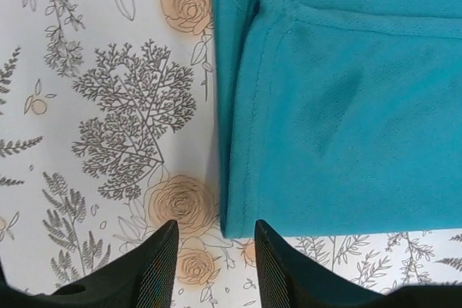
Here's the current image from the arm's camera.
**Question:** Where does the teal cloth at <356, 76> sit laterally compared with the fingertips?
A: right: 7.1 cm
B: left: 7.1 cm
**Answer:** A

**Question:** Report the distance the teal cloth at <356, 76> lies ahead of the fingertips along the gripper's heading.
A: 7.0 cm
B: 12.8 cm
**Answer:** A

